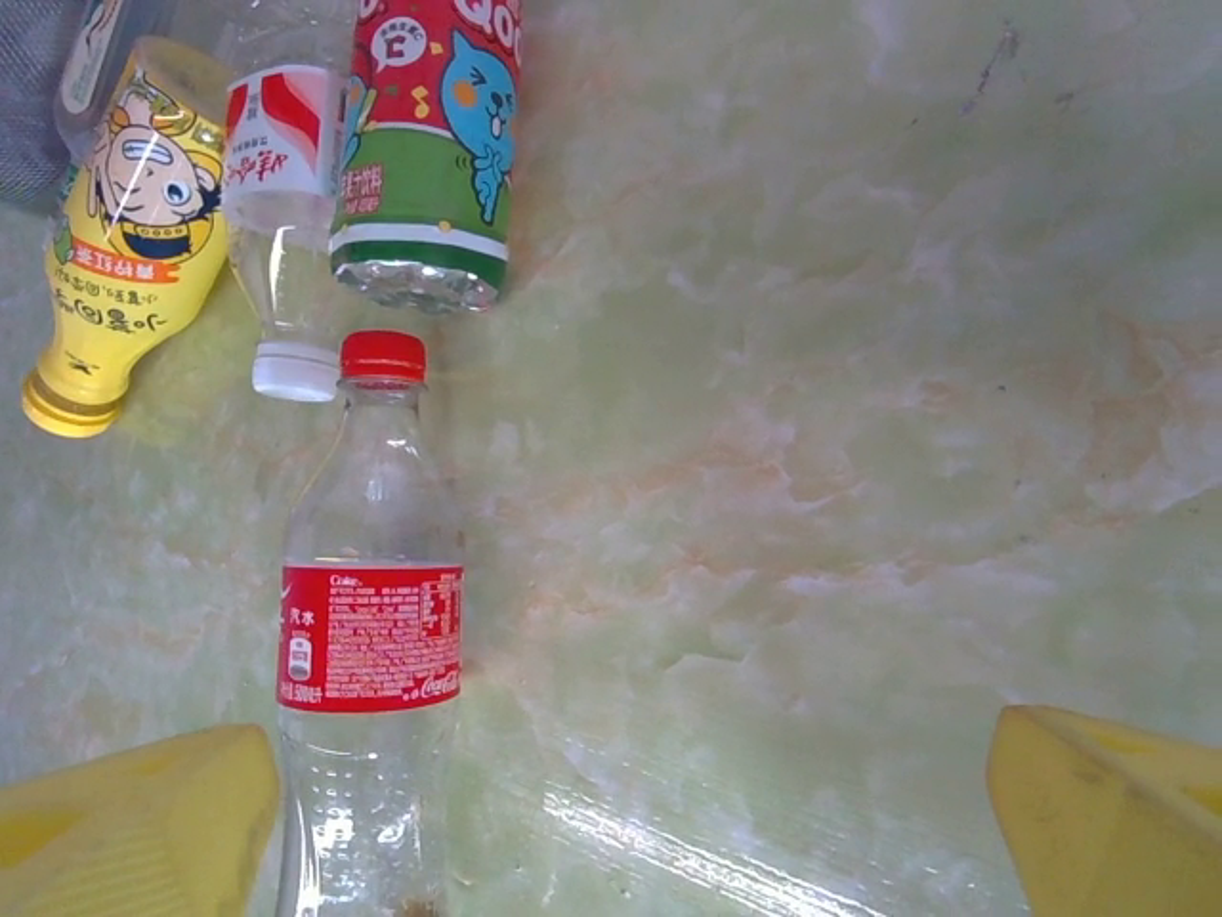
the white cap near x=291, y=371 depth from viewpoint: 28.8 centimetres.
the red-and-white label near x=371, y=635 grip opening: 5.7 centimetres.
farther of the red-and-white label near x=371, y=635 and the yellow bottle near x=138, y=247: The yellow bottle.
